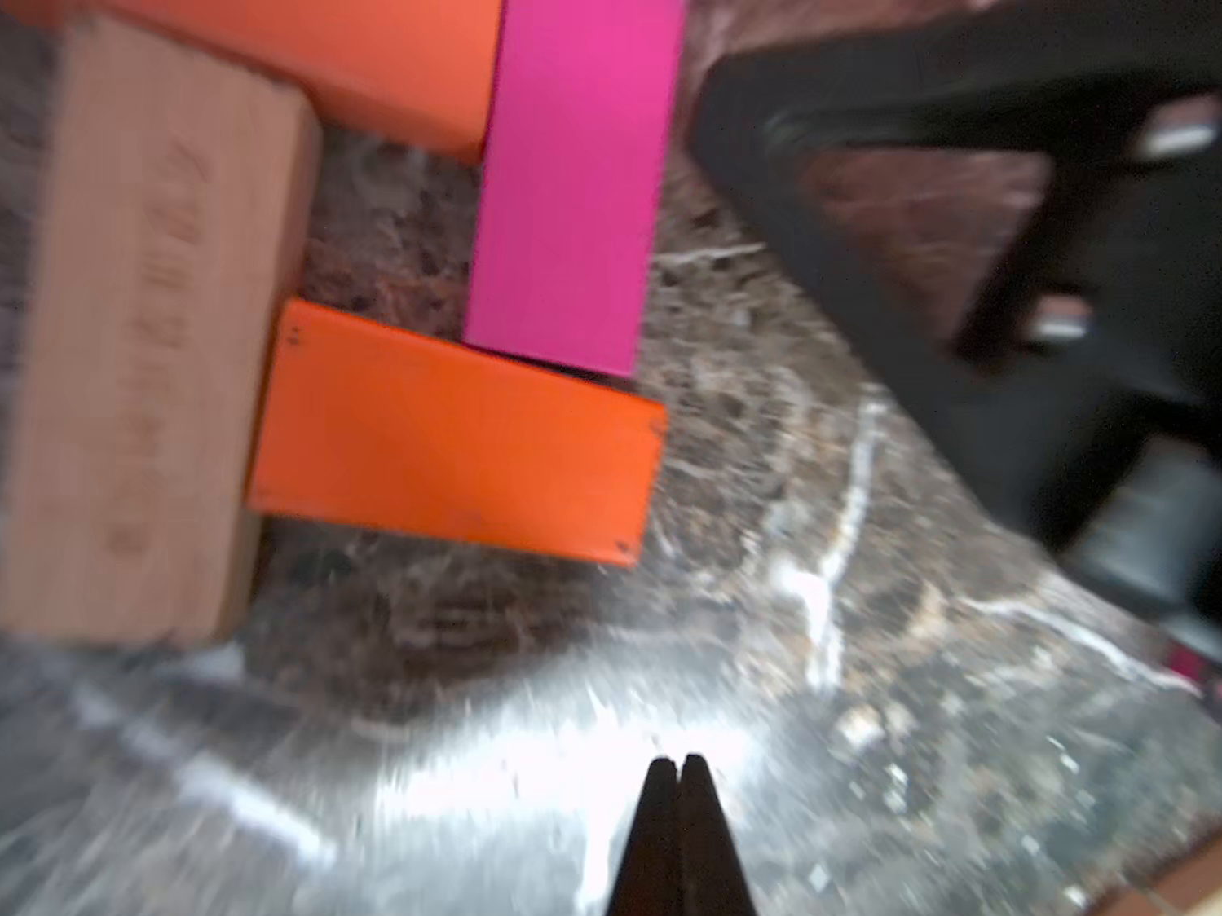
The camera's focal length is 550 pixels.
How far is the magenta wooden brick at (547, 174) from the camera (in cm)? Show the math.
Real span ≈ 2.9 cm
Endpoints: (483, 165), (660, 190)
Span in the image = √((660 - 483)² + (190 - 165)²) = 179 px
Depth = focal length · real span / span in the image = 550 · 2.9 / 179 = 8.9 cm
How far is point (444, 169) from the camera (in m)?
0.095
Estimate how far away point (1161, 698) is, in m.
0.209
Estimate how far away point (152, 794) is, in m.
0.089
